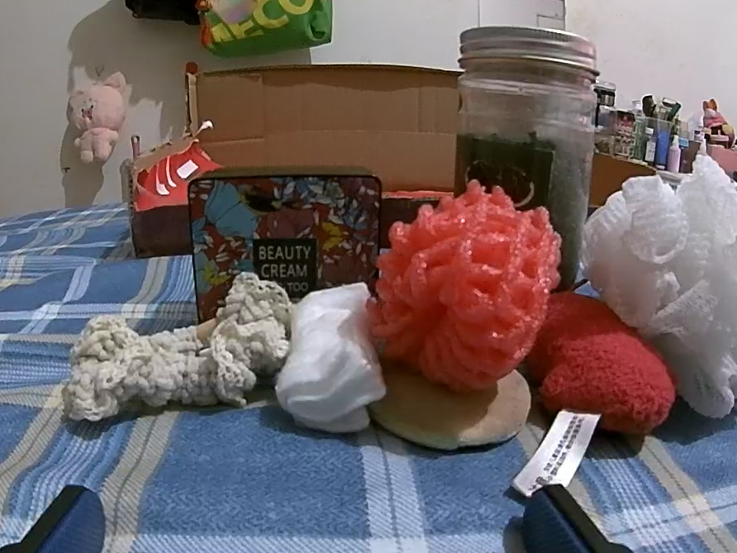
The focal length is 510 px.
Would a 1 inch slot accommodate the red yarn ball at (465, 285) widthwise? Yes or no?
no
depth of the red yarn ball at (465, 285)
4.5 inches
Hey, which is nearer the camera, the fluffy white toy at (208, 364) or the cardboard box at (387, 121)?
the fluffy white toy
